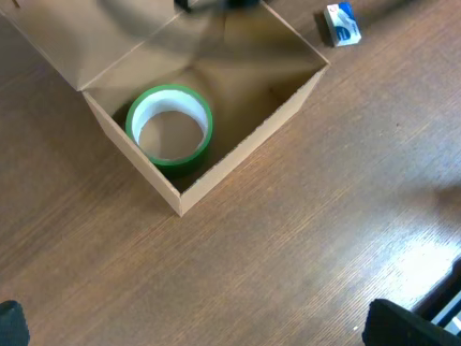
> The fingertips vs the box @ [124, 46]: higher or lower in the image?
Lower
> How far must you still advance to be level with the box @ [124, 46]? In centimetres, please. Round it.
28
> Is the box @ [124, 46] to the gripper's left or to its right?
left
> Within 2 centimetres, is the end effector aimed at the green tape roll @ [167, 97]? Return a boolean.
False
